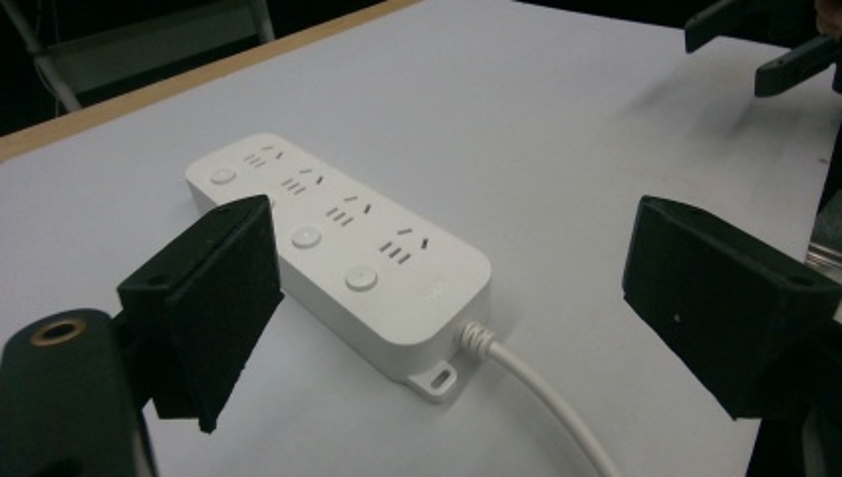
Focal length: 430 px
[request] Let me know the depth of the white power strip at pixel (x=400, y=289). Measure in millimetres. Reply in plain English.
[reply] 196 millimeters or so.
